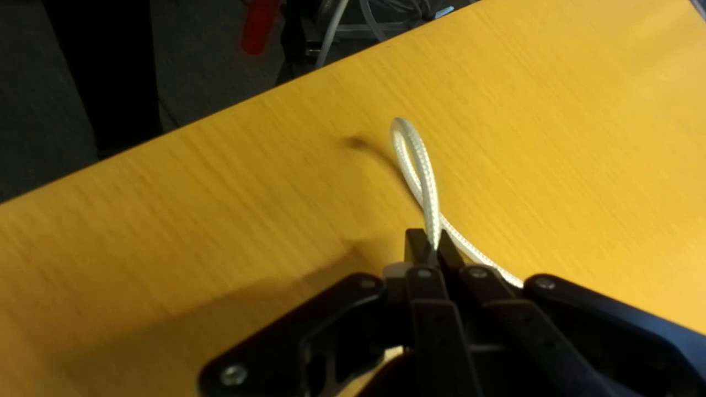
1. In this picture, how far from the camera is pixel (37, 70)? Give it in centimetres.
102.7 centimetres.
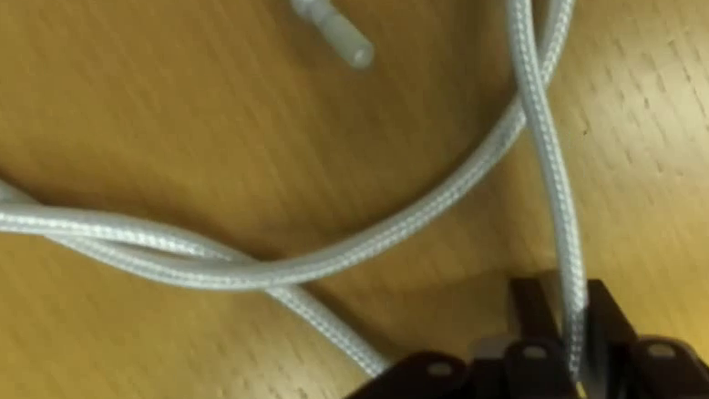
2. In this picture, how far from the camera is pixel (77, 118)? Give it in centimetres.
17.1 centimetres.
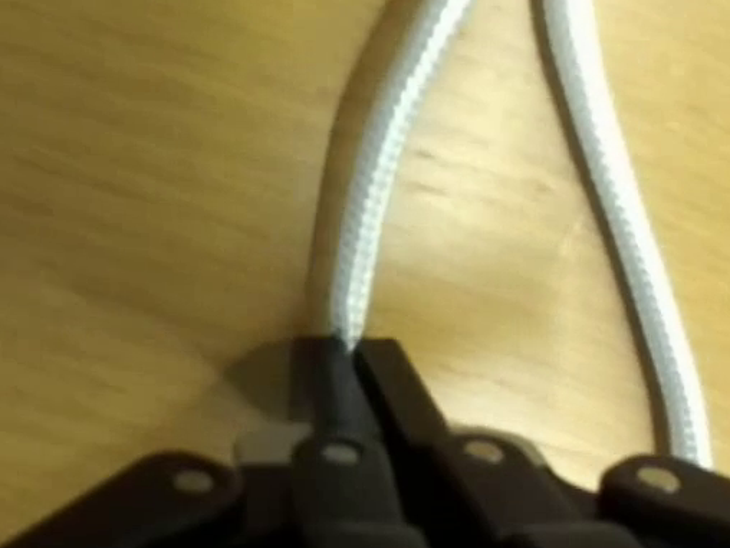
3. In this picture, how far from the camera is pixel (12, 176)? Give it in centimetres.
16.3 centimetres.
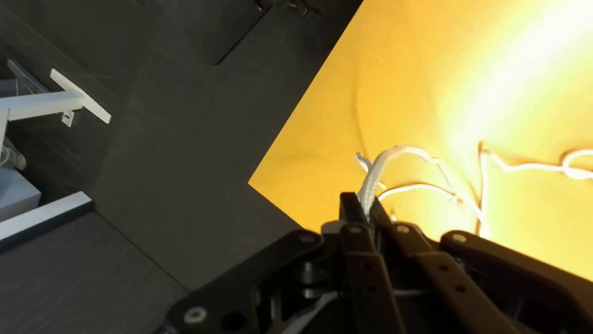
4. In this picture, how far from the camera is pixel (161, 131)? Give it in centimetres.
203.0 centimetres.
